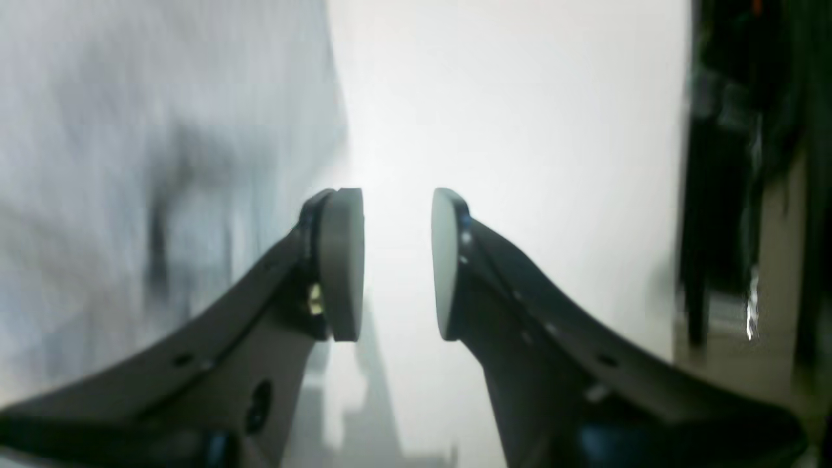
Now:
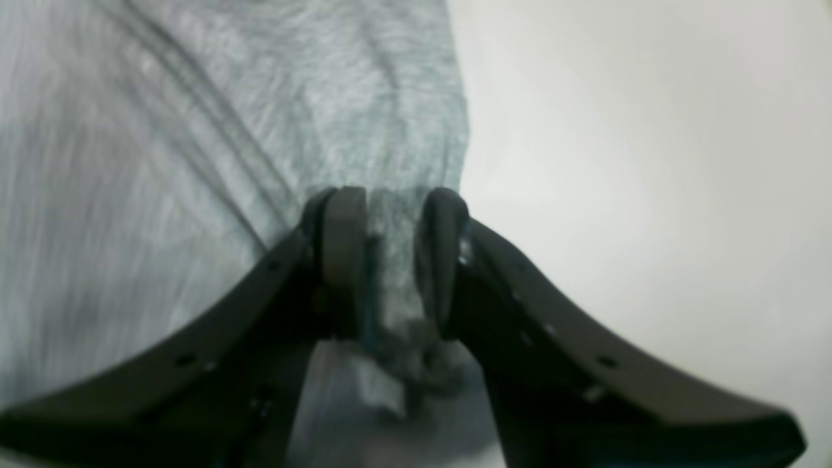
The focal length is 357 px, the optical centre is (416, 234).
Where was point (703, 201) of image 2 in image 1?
[431, 62]
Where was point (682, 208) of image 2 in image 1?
[421, 67]
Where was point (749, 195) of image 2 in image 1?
[453, 57]
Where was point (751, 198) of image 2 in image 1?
[454, 58]
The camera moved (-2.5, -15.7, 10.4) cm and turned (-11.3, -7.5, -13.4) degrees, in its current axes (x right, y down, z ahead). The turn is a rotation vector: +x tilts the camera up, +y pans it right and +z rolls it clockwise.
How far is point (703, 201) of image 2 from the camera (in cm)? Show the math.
Same point in image 1: (431, 62)
Lens distortion: small
Without the rotation = (431, 62) rotated by (11.3, 7.5, 13.4) degrees = (538, -24)
Disparity in y = -24 - 201 = -225 px
Pixels from centre = -24 - 234 = -258 px
Depth = (focal length * move down - pixels from centre * move ahead) / disparity = (357 * (-15.7) - (-258) * 10.4) / (-225) = (-5604.9 - (-2683.2)) / (-225) = -2921.7 / (-225) = 13.0 cm
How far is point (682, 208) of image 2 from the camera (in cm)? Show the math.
Same point in image 1: (421, 67)
Lens distortion: small
Without the rotation = (421, 67) rotated by (11.3, 7.5, 13.4) degrees = (525, -20)
Disparity in y = -20 - 208 = -228 px
Pixels from centre = -20 - 234 = -254 px
Depth = (focal length * move down - pixels from centre * move ahead) / disparity = (357 * (-15.7) - (-254) * 10.4) / (-228) = (-5604.9 - (-2641.6)) / (-228) = -2963.3 / (-228) = 13.0 cm
